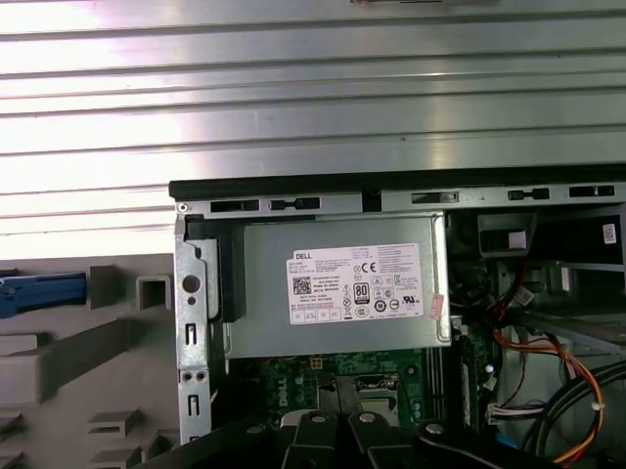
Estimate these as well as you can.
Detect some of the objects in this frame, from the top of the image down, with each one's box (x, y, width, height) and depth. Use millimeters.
- blue plastic clip: [0, 274, 87, 45]; 253 mm
- green motherboard: [460, 329, 36, 102]; 361 mm
- green motherboard: [260, 350, 168, 76]; 357 mm
- black cable: [559, 360, 13, 25]; 340 mm
- black cable: [520, 362, 106, 92]; 297 mm
- black cable: [535, 366, 91, 89]; 301 mm

